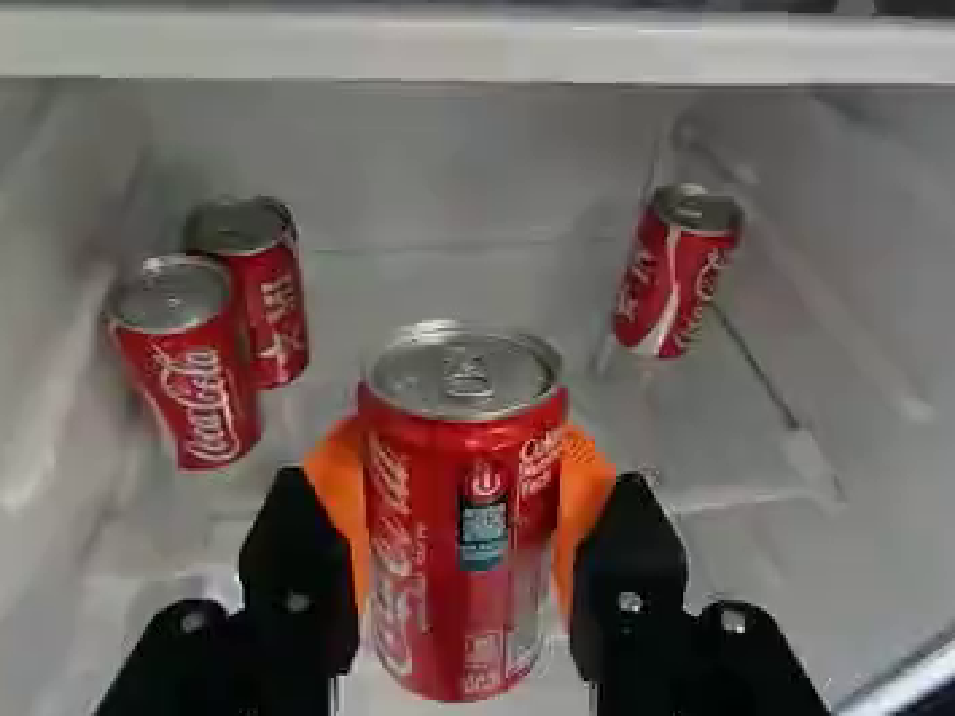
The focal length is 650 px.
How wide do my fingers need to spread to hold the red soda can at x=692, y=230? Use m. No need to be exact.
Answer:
0.06 meters.
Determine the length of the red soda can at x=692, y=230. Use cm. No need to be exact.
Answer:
11 centimeters.
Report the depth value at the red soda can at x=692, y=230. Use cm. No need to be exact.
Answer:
39 centimeters.
